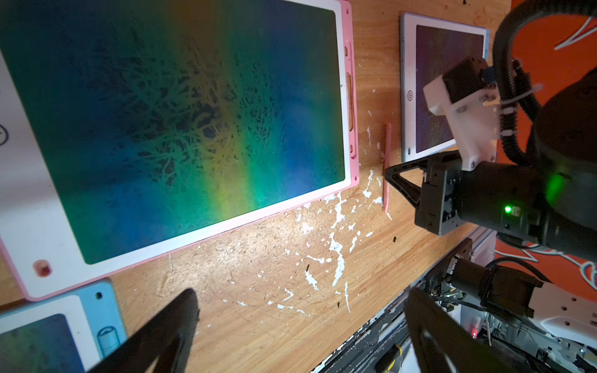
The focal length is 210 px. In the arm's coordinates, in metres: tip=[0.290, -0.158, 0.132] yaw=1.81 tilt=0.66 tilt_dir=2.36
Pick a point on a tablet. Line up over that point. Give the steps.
Tablet: at (438, 43)
Where the gripper would land: (232, 227)
Error right in the picture ≈ 0.317 m
Error up in the picture ≈ 0.211 m
Picture right, in the arm's axes = (cos(yaw), sin(yaw)) = (cos(1.81), sin(1.81)) = (-0.237, 0.972)
Picture up, in the arm's axes = (-sin(yaw), cos(yaw)) = (-0.972, -0.237)
Move = error right × picture right + error up × picture up = 0.317 × (-0.237, 0.972) + 0.211 × (-0.972, -0.237) = (-0.280, 0.258) m
Target = tip + move = (0.290, -0.158) + (-0.280, 0.258) = (0.010, 0.100) m
Length of the move = √((-0.280)² + 0.258²) = 0.381 m
Lined up before moving (within 0.02 m)? 0.381 ≥ 0.02, so no
